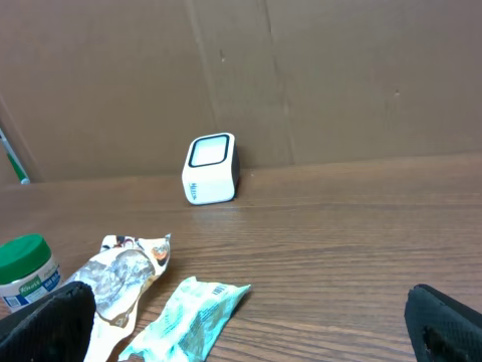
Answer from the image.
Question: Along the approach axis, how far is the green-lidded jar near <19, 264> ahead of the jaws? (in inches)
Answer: The along-axis distance from the fingertips to the green-lidded jar near <19, 264> works out to 8.6 in.

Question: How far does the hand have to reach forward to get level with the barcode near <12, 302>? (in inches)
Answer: The fingertips would draw even with the barcode near <12, 302> after a forward move of 8.3 in.

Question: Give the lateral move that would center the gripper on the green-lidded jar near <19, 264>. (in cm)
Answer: I need to move sideways to line up with the green-lidded jar near <19, 264>, and the move is 26.5 cm to the left.

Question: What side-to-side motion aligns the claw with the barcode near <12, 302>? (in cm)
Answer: The left/right displacement of the barcode near <12, 302> relative to the tool tip is 28.2 cm to the left.

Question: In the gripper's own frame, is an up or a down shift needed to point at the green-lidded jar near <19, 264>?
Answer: For pointing at the green-lidded jar near <19, 264>, the required vertical shift in the tool frame is down.

